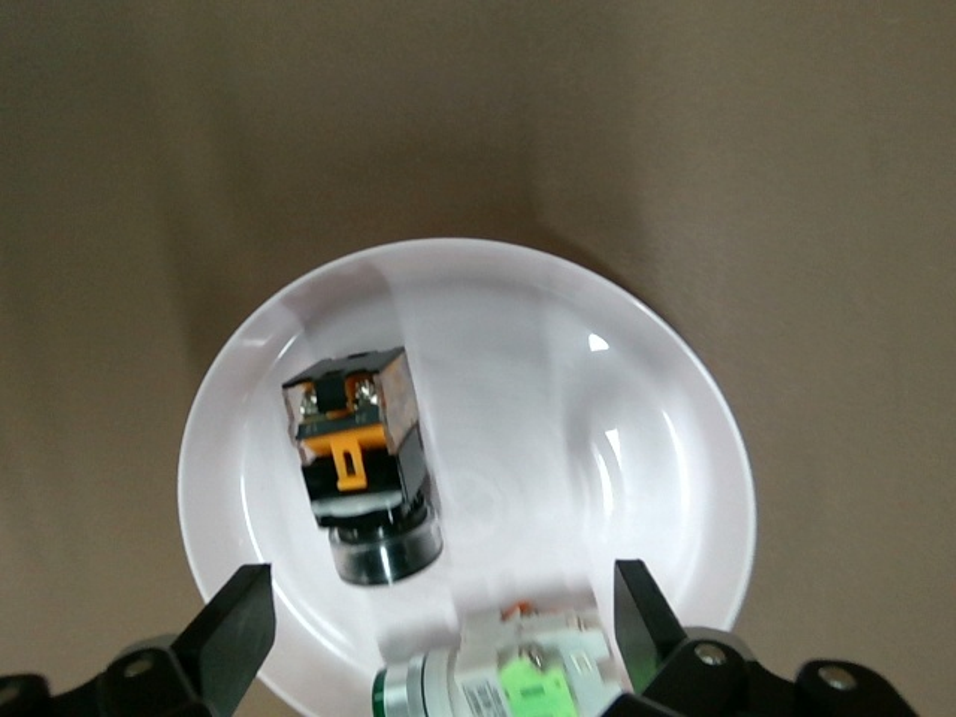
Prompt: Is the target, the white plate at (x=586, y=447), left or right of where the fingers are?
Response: That's right.

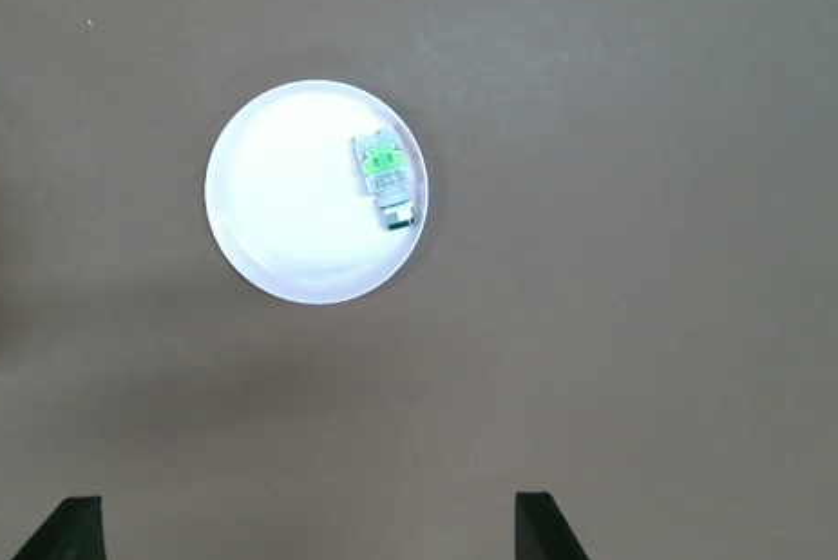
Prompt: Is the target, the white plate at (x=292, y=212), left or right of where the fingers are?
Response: That's left.

